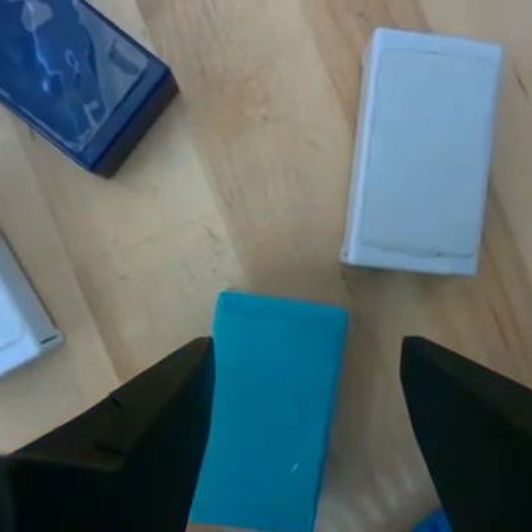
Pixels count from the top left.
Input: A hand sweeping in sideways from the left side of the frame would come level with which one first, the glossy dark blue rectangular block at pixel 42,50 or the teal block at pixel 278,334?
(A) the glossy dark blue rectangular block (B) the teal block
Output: A
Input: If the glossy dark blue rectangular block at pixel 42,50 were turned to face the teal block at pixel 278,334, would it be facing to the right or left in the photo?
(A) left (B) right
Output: B
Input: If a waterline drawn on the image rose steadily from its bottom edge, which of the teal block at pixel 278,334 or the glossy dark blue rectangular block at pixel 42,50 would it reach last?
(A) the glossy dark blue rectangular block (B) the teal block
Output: A
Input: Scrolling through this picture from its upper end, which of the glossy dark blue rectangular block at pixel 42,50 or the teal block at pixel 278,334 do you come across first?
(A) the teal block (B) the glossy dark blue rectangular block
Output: B
